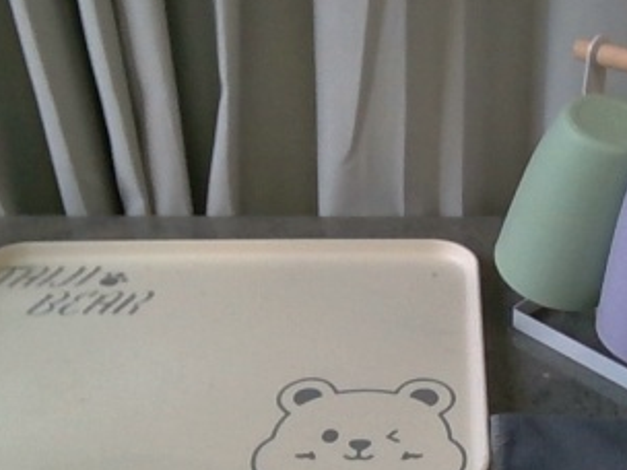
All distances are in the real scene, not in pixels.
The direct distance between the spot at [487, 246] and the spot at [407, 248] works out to 6.6 cm.
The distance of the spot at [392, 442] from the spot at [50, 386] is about 22.0 cm.
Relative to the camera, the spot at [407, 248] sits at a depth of 62.3 cm.
